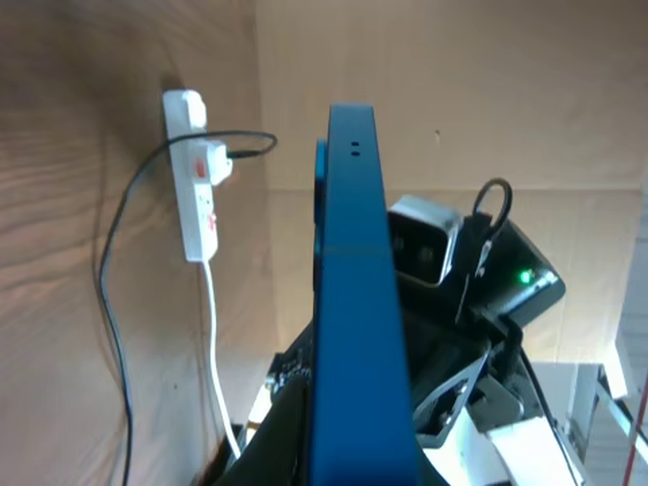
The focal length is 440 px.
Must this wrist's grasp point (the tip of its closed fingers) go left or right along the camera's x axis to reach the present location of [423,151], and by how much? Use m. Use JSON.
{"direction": "right", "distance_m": 0.198}

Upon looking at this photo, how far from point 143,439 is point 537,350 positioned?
2.752 feet

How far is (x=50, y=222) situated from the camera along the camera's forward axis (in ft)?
1.07

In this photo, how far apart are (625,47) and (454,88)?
304mm

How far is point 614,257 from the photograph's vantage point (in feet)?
2.88

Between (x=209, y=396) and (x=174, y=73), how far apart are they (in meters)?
0.43

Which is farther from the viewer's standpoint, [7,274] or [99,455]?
[99,455]

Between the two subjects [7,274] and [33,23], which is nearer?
[7,274]

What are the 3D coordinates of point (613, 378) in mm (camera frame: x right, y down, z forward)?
(1943, 910, 2840)

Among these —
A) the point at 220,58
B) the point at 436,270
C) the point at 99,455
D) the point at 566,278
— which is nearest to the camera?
the point at 436,270

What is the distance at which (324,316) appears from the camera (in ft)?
0.22

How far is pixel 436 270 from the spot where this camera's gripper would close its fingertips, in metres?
0.17

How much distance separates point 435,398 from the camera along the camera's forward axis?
0.22 meters

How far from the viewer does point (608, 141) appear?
81.2 centimetres

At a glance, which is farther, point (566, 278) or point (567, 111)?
point (566, 278)

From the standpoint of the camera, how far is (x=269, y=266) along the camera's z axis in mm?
987

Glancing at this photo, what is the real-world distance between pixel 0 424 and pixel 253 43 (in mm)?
758

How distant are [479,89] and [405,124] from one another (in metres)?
0.15

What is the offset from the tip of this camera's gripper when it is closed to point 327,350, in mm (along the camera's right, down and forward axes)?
(-2, -19, -33)

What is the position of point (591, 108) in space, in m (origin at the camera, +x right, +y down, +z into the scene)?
(0.504, -0.253, 0.799)

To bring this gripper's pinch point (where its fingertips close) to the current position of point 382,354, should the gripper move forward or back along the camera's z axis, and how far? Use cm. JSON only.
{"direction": "back", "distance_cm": 3.3}

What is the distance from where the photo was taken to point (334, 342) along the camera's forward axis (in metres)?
0.06

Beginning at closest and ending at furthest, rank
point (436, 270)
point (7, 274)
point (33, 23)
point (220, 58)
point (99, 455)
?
point (436, 270) < point (7, 274) < point (33, 23) < point (99, 455) < point (220, 58)

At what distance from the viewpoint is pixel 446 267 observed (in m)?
0.25

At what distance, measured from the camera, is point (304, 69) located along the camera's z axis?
0.88m

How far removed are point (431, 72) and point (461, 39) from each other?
0.08 meters

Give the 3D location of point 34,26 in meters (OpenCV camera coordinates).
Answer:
(-0.202, -0.151, 0.312)
